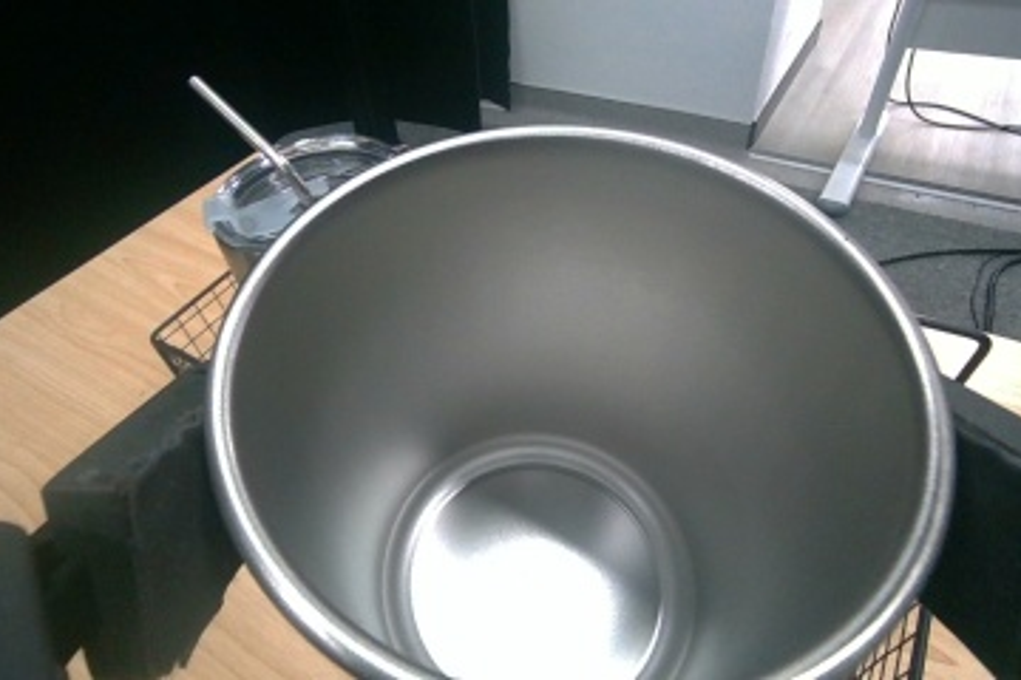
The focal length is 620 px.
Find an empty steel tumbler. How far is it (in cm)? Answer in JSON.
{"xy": [579, 426], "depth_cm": 11.6}
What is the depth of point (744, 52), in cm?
156.7
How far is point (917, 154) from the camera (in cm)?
162.9
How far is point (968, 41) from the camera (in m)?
1.43
